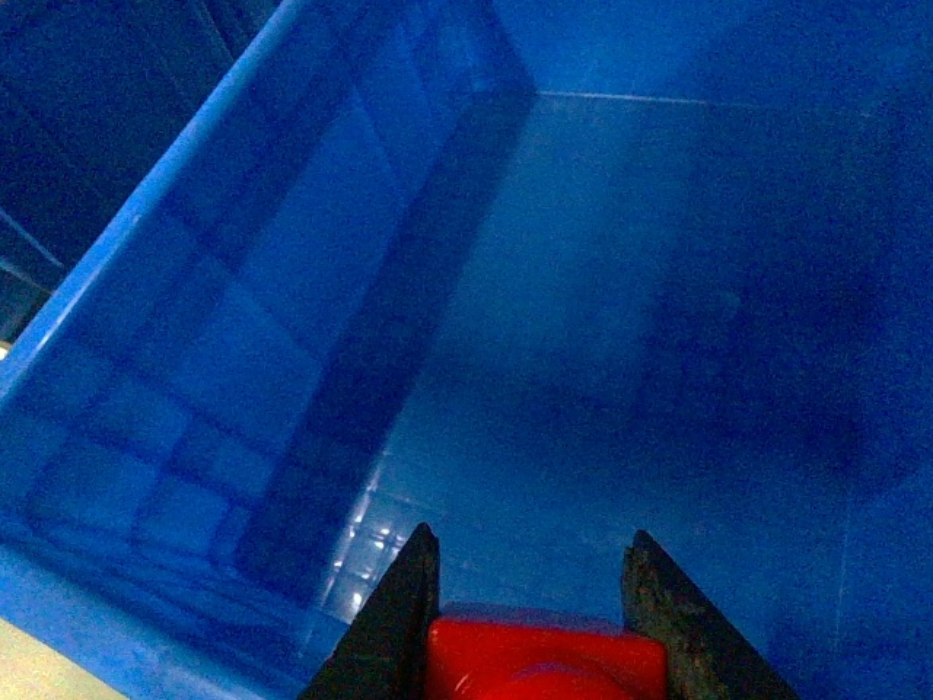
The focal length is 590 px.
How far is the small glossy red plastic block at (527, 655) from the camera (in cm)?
7.7
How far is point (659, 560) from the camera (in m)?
0.084
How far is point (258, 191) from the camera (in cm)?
28.7
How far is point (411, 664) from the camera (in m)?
0.073
